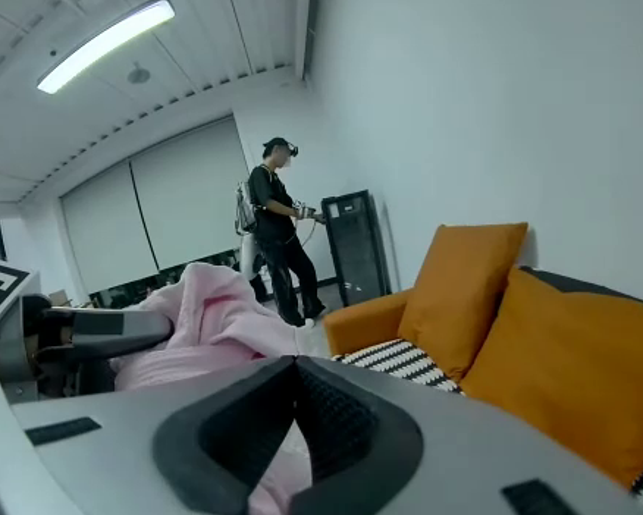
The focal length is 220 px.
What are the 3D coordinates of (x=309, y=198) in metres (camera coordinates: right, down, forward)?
(-0.143, -0.695, 2.561)

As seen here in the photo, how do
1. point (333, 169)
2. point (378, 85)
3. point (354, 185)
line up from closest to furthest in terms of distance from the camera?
point (378, 85), point (354, 185), point (333, 169)

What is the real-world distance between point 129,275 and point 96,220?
103.5cm

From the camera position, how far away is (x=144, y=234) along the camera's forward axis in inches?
100.62

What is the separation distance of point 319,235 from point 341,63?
1787 mm

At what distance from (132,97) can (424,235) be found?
10.438 feet

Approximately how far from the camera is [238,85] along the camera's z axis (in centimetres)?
219.0

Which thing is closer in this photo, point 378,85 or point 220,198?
point 378,85

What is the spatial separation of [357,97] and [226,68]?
5.599 ft

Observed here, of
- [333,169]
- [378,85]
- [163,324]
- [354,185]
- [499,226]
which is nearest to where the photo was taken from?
[163,324]

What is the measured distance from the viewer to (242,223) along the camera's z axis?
1.701 m

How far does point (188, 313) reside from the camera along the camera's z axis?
0.160 m

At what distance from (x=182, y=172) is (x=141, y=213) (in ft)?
2.813

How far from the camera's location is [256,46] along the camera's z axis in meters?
1.686

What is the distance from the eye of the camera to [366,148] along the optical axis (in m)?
1.591

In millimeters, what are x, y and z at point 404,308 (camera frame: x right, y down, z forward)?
(342, 212, 887)

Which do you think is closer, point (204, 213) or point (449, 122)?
point (449, 122)

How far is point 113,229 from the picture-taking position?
2467 millimetres

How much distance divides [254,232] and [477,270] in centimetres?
149.3

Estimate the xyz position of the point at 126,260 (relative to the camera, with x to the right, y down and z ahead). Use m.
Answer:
(-2.846, 0.070, 2.578)

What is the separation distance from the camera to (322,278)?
9.150 ft

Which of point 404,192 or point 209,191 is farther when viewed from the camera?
point 209,191

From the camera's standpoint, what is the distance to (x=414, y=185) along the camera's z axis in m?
1.144
